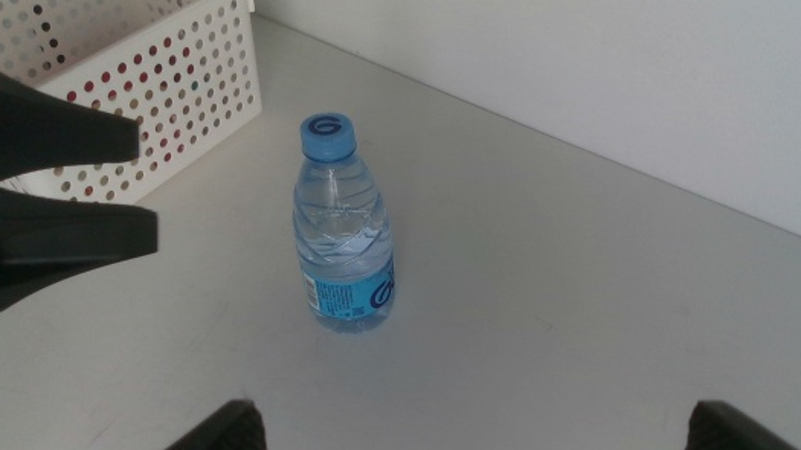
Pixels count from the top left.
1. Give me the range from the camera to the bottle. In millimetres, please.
About 444 mm.
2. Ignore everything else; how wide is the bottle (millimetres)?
About 62 mm.
